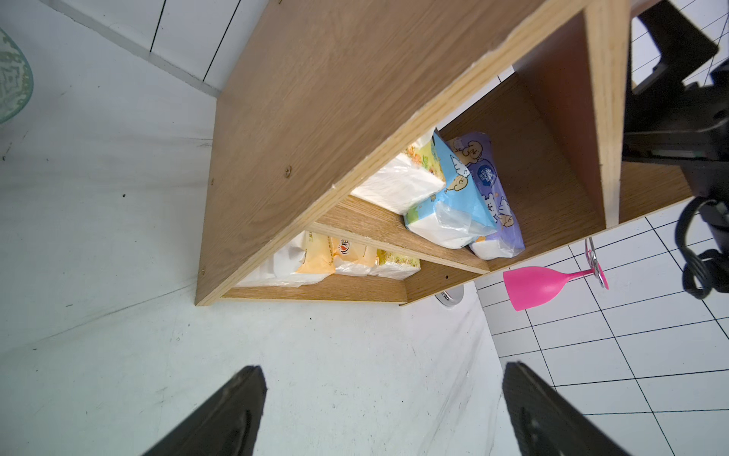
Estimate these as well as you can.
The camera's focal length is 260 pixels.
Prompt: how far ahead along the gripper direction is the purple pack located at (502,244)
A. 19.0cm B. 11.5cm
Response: A

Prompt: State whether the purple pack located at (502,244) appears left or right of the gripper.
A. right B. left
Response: A

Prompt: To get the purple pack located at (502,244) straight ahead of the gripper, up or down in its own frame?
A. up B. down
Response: B

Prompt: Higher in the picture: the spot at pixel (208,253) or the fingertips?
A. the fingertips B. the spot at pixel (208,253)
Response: B

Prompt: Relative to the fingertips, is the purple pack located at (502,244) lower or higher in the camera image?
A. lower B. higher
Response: B

